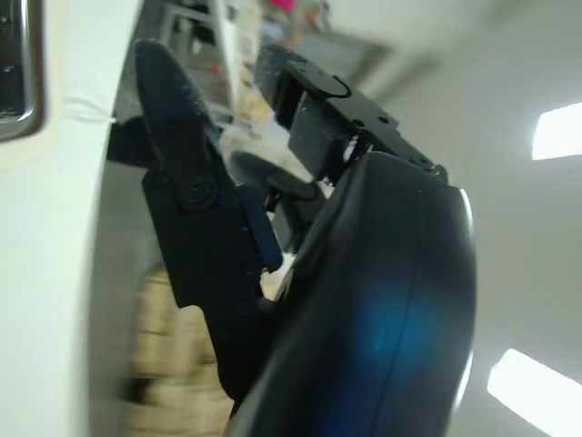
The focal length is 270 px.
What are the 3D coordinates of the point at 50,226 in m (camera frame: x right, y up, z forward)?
(-0.327, -0.017, 0.382)

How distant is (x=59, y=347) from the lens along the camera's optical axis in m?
0.436

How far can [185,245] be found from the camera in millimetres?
74

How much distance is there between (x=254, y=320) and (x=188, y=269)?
0.072ft

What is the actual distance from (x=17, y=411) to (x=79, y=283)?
7.46 inches

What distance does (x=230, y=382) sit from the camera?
6.9 centimetres

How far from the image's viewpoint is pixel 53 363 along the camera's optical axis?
0.423 m

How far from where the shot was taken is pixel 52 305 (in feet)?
1.346

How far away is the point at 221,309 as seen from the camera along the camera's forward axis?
7.1 centimetres

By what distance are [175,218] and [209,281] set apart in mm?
20

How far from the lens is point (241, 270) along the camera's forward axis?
73 millimetres

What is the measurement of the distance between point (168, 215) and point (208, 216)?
1.1 cm

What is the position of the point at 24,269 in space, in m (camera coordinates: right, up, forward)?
(-0.336, -0.072, 0.349)

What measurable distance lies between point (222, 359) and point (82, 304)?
0.557 meters

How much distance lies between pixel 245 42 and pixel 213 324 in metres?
1.701

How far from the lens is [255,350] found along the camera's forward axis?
0.070 m

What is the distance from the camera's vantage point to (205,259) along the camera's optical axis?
0.239 feet

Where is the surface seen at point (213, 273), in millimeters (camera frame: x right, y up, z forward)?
(-18, -16, 73)
